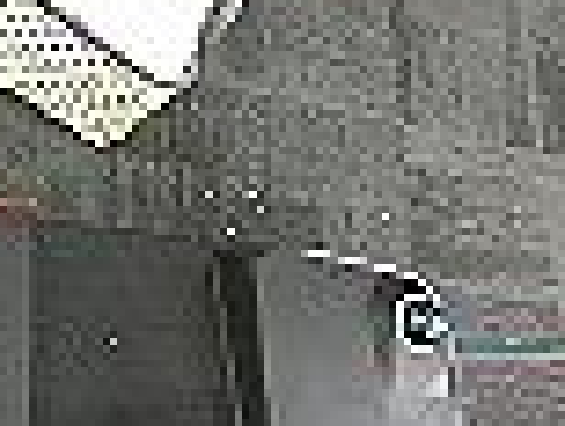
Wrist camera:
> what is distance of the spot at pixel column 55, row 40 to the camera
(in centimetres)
Estimated at 63.2 cm.
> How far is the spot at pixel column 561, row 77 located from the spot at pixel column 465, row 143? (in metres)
0.373 m or so.
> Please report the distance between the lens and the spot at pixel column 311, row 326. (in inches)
Looks like 22.3 in.
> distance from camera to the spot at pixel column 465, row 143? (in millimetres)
Close to 1251 mm.
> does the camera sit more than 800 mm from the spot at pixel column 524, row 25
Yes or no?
Yes.
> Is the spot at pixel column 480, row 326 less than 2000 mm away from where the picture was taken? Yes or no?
Yes.
